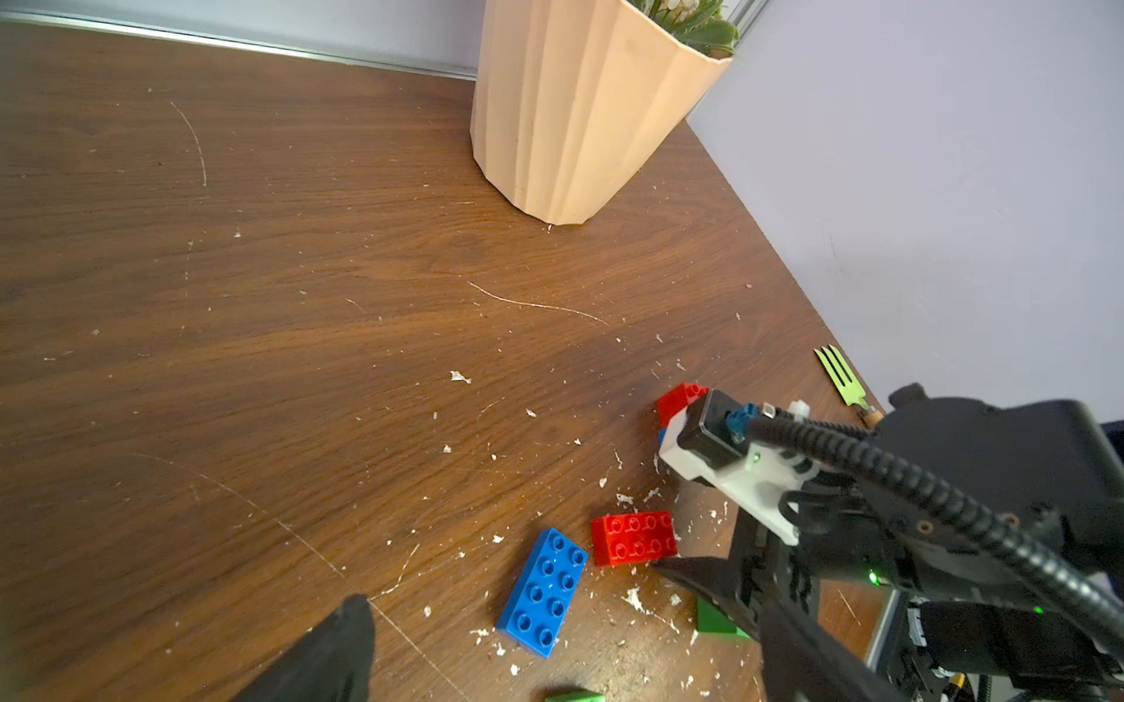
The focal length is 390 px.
Q1. When swapping the green brick seen at 712,627 and the long blue brick seen at 536,608, which object travels toward the right of the frame: the long blue brick seen at 536,608 or the green brick seen at 712,627?
1) the long blue brick 2) the green brick
A1. 1

Q2. To crop away whatever lies beyond the green brick seen at 712,627, on the side opposite the long blue brick seen at 536,608, which edge of the image would you trim, right or left?
1) left 2) right
A2. 2

